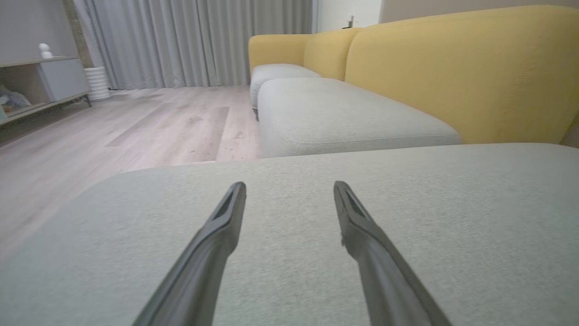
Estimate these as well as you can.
How far does the camera sit from the spot at (138, 35) (m)? A rough figure will do. Just the number. Answer: 2.9
Please report the distance between the lens and the spot at (60, 59). Measure in m. A rough figure will do. Just the number. Answer: 1.8
Say the depth of the spot at (425, 171). Measure in m. A rough figure will do. Just the number. Answer: 0.3
What's the range from the camera to the spot at (306, 65) (m)? A rough figure will do. Just the number. Answer: 2.5
What's the camera depth reading for the spot at (317, 187) (m)? A rough figure will do. Just the number. Answer: 0.3
Estimate how far from the lens the spot at (80, 203) is. Measure in m. A rough figure will do. Just the number. Answer: 0.3
Quick one: depth of the spot at (287, 63) (m)? A rough figure will do. Just the number. Answer: 2.6
